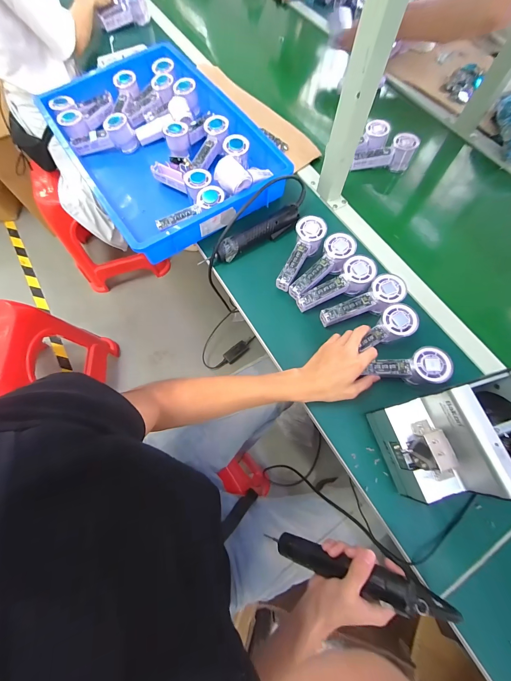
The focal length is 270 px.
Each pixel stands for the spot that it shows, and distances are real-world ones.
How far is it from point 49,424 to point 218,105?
2.661 feet

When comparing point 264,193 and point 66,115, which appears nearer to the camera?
point 264,193

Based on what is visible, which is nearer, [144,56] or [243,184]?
[243,184]

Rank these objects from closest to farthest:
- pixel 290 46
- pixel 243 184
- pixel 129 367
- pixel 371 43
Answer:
pixel 371 43, pixel 243 184, pixel 129 367, pixel 290 46

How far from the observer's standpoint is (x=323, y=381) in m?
0.420

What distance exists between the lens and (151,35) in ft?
3.109

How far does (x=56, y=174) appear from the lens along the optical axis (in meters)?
1.035

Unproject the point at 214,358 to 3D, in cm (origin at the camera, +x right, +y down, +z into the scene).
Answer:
(-19.0, 8.6, 127.0)

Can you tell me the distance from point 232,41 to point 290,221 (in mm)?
1909

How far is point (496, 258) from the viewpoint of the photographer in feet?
3.080

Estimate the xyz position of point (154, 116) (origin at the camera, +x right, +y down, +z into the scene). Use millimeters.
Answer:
(-257, -570, 692)

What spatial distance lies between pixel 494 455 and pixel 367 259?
1.112 ft

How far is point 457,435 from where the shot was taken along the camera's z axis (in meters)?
0.334

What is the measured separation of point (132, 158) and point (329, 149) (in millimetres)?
488

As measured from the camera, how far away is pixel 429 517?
409 millimetres

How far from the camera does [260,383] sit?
1.361 feet

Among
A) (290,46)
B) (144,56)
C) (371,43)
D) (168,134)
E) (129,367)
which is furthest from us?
(290,46)

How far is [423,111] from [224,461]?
1102mm

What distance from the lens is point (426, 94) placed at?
2.658ft

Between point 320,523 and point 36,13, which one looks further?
point 36,13

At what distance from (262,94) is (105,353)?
190.8 cm

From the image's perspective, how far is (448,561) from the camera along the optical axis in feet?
1.314

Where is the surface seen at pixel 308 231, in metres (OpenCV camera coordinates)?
(0.102, -0.210, 0.521)
